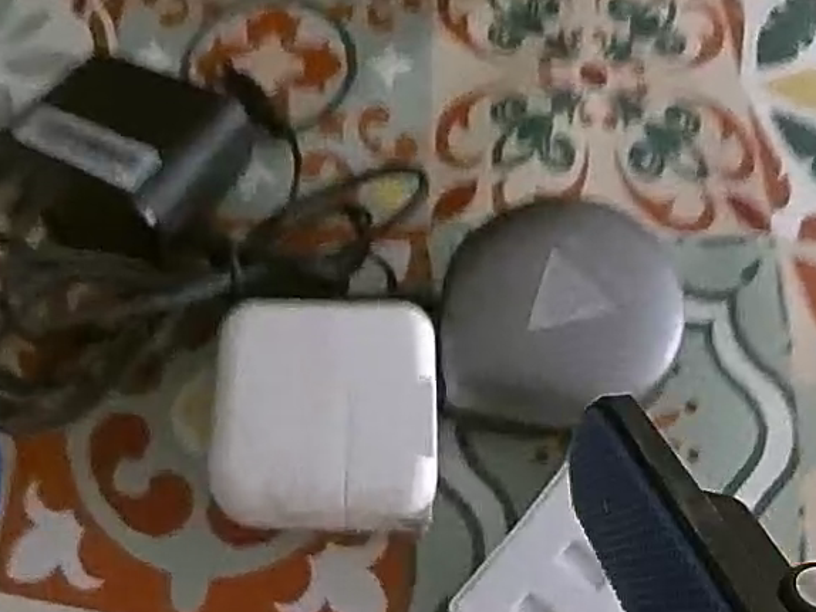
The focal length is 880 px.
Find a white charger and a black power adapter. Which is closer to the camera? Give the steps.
White charger: pixel (324, 419), depth ~ 16.3 cm
Black power adapter: pixel (120, 156), depth ~ 19.5 cm
Depths: 16.3 < 19.5
Closer: white charger
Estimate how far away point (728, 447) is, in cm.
17.6
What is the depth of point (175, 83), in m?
0.21
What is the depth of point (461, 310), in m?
0.18
